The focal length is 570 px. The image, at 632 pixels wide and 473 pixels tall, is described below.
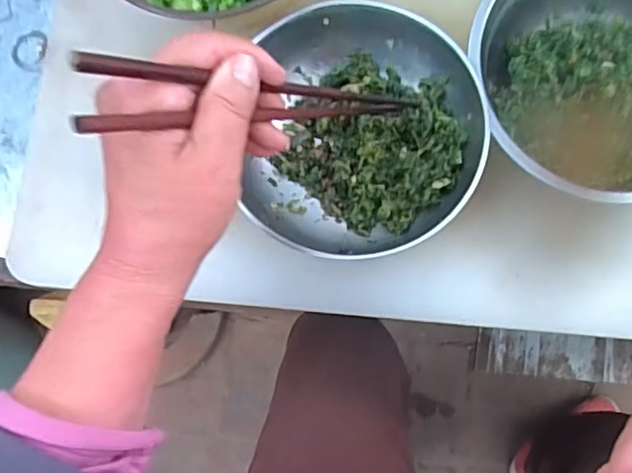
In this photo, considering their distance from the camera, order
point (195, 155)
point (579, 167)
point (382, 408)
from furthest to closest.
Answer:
1. point (382, 408)
2. point (579, 167)
3. point (195, 155)

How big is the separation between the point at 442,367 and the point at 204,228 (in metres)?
0.887

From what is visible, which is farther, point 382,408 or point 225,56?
point 382,408

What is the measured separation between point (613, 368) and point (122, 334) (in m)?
1.017

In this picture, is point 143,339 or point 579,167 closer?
point 143,339

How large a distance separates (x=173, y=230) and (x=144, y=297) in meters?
0.036

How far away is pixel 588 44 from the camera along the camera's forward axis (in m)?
0.431

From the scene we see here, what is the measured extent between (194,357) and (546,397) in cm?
69.2

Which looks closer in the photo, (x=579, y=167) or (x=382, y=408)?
(x=579, y=167)

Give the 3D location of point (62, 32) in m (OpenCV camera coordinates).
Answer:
(-0.199, -0.159, 0.551)

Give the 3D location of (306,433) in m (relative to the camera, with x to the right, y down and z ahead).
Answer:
(-0.008, 0.191, 0.529)

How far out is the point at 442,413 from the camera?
104.3cm

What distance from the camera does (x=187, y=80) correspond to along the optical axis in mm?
285

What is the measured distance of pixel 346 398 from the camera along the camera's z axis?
56.5 centimetres

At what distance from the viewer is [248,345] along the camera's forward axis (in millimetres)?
1142

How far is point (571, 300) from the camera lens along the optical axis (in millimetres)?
419

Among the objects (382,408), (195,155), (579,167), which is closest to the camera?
(195,155)

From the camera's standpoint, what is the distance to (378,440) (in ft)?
1.762

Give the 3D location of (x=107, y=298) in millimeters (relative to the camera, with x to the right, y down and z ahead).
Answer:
(-92, 32, 280)

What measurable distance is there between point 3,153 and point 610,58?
1.593ft

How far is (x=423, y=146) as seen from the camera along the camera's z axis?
1.400 ft

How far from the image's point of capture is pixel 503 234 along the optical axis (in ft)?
1.436

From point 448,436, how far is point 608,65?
2.646 feet
